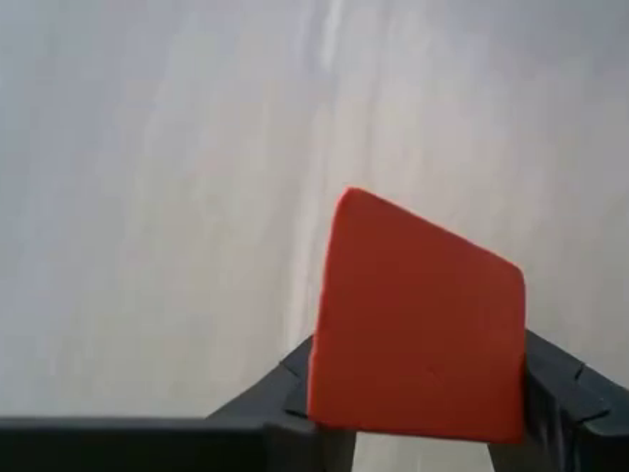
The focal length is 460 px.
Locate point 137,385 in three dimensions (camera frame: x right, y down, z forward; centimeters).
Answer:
(-8.8, 7.5, 23.5)

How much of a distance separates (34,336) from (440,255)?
25.6 cm

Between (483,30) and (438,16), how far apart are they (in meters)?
0.024

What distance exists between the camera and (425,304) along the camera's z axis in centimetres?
6.5

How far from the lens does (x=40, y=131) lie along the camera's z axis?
277mm

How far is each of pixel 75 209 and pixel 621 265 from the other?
0.273m

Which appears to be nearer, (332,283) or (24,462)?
(24,462)

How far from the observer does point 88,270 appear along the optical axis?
0.253 m

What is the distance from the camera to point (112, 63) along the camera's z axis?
27.3 cm

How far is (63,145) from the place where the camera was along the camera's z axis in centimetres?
27.2

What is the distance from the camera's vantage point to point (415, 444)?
196 mm

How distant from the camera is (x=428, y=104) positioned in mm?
221

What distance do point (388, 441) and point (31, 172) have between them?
0.241 meters

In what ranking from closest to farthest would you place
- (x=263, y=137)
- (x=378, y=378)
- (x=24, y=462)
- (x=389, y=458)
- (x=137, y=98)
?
(x=24, y=462), (x=378, y=378), (x=389, y=458), (x=263, y=137), (x=137, y=98)

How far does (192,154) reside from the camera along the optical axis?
0.249 metres

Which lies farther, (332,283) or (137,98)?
(137,98)

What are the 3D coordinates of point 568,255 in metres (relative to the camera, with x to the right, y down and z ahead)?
(0.112, 0.008, 0.193)

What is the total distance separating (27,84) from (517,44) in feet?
0.898

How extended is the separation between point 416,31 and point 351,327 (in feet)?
0.686

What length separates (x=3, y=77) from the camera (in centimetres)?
29.1

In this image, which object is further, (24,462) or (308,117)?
(308,117)

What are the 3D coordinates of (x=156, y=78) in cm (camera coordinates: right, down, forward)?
(-8.6, -8.6, 26.4)

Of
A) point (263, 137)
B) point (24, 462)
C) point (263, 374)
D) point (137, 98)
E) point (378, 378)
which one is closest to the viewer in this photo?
point (24, 462)
